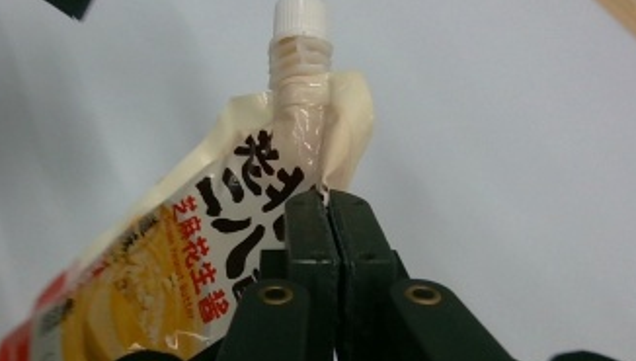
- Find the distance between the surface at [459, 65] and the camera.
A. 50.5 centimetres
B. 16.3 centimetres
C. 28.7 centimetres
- C.
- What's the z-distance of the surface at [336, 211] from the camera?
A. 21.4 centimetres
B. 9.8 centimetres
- B.
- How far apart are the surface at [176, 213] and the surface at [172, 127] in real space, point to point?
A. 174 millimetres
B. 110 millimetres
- B.
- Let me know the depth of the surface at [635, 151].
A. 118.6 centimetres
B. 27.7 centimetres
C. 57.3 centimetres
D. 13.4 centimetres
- B.
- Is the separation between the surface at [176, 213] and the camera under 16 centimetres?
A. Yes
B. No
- A.
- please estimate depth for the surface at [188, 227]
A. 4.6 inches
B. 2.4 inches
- A.
